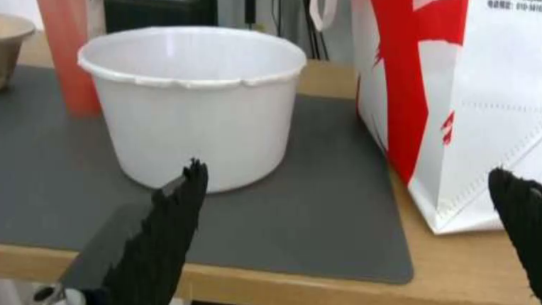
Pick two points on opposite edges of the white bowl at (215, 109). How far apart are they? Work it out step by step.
Physical span ~ 18.1 cm
Edge pixels: (100, 101), (291, 115)
Span in pixels = sqrt((291 - 100)**2 + (115 - 101)**2) = 192 px
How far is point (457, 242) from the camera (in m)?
0.327
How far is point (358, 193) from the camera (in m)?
0.376
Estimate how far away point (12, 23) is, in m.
0.538
